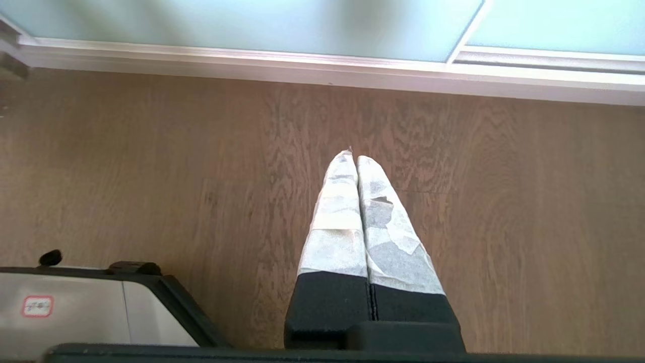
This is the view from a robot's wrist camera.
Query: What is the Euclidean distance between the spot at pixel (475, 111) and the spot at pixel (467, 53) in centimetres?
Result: 12.7 centimeters
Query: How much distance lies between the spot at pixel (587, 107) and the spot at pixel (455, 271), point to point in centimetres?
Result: 47.1 centimeters
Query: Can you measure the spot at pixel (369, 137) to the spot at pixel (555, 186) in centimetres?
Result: 40.3 centimeters
